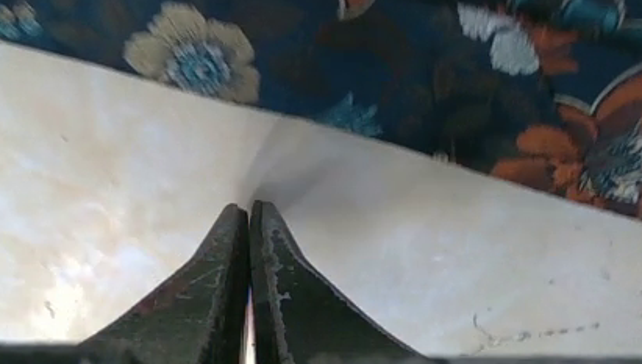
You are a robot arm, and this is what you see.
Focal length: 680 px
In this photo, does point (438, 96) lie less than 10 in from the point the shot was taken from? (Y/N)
Y.
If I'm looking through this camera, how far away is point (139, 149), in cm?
14.8 cm.
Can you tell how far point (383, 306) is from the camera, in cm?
16.4 cm.
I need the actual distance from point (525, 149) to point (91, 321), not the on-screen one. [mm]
116 mm.
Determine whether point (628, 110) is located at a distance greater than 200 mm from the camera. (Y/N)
N.
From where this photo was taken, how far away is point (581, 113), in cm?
12.3 cm.
